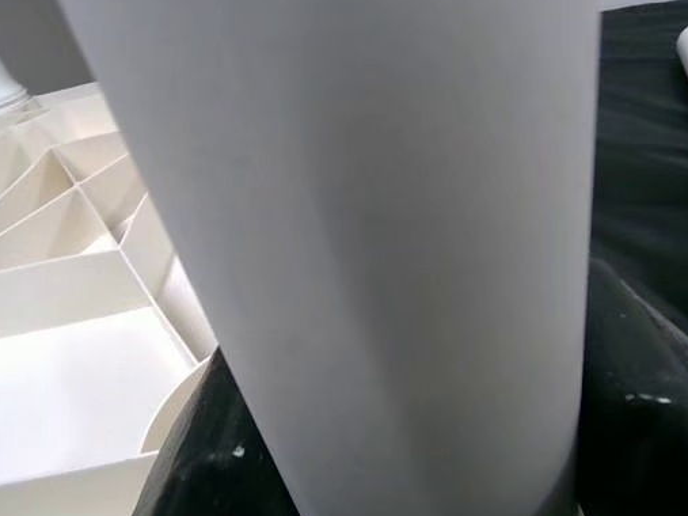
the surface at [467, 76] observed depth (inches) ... 2.0
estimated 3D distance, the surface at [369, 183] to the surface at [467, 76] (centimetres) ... 1.4
